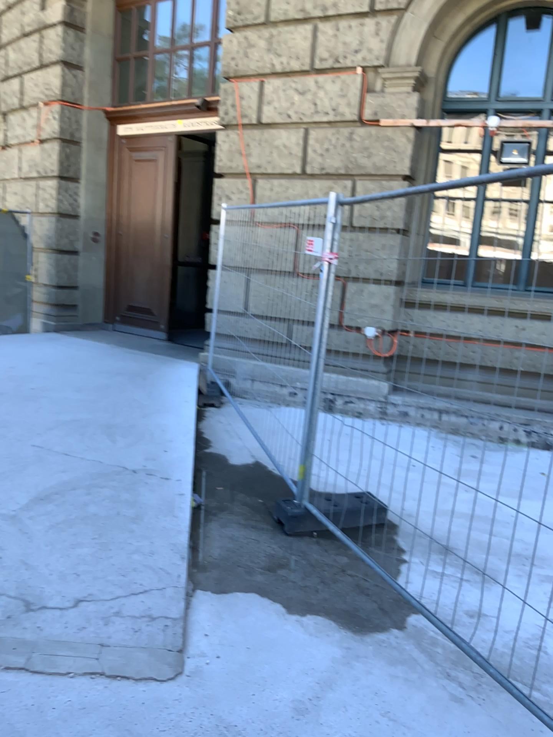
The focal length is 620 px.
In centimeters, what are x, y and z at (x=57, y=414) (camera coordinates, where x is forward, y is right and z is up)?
(492, -176, -39)

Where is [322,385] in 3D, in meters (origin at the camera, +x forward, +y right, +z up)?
(3.59, 0.26, -0.11)

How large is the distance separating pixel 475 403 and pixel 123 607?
170 centimetres

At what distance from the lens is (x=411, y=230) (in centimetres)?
279

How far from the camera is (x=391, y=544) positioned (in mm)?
3561

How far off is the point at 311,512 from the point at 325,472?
0.80m

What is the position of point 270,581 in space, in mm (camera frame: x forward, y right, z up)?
(3068, -35, -1071)

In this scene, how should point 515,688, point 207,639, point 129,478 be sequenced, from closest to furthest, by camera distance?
point 515,688
point 207,639
point 129,478

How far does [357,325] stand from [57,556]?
1.87 m

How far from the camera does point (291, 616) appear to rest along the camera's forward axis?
278 cm

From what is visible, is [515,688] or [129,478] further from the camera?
[129,478]

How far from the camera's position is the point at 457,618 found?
2.88m

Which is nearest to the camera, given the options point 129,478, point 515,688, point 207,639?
point 515,688

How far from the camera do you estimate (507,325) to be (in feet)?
7.52

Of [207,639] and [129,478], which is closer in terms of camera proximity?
[207,639]

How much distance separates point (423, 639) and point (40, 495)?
2248mm

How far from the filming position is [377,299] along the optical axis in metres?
3.02

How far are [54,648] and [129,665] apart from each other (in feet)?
1.03

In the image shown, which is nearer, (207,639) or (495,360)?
(495,360)

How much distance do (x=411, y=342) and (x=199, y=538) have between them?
1645mm

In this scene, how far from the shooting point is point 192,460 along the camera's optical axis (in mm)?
4539

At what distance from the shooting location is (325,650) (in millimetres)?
2539

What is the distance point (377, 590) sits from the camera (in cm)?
308
